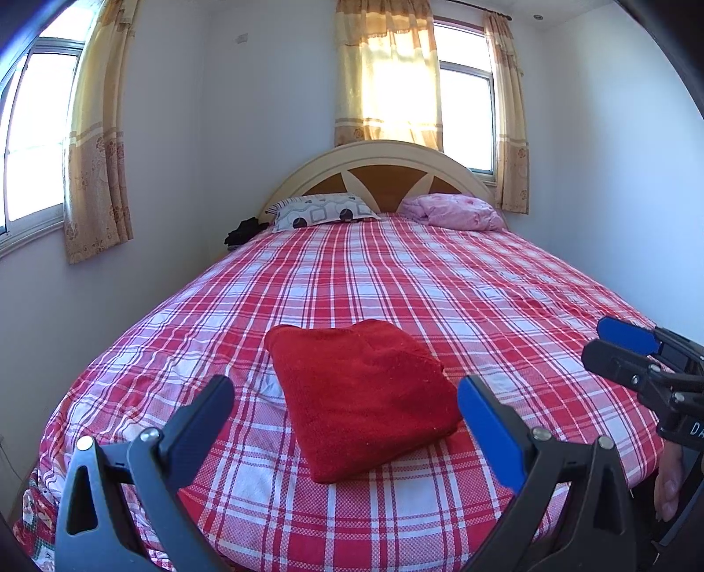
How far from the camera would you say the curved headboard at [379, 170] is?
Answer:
Looks like 1736 mm.
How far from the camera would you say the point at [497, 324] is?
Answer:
Looks like 500 mm.
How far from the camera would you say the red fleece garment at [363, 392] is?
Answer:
Looks like 288 mm.
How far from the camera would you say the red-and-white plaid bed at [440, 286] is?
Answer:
Looks like 666 mm.
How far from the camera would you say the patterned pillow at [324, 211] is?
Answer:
Looks like 1442 mm.
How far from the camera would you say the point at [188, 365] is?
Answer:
Looks like 380 mm.
